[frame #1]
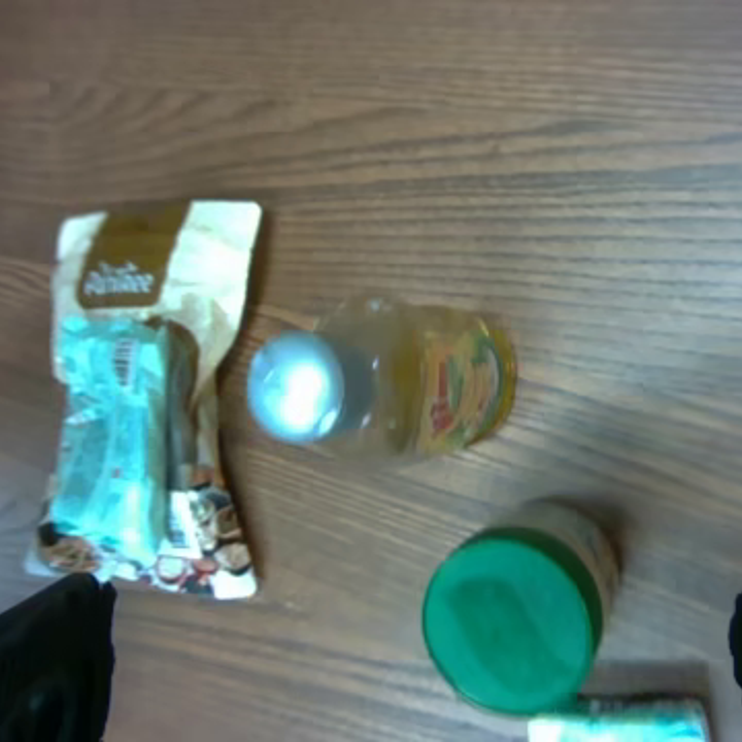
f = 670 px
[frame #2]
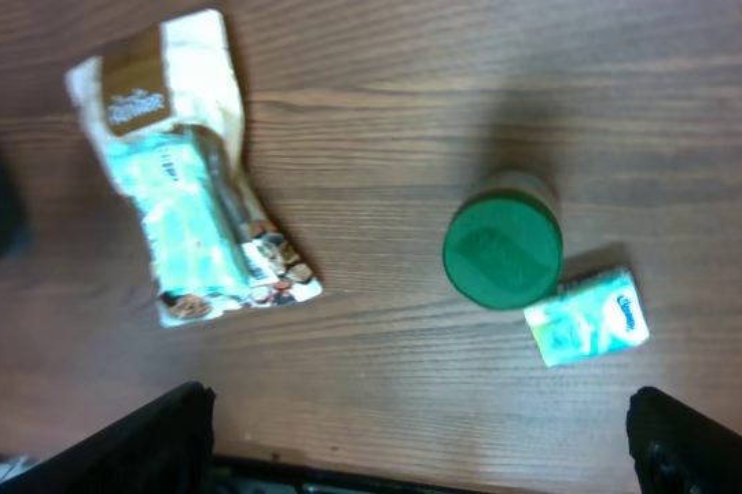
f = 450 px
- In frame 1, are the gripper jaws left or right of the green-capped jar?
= left
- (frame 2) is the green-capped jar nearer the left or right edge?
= right
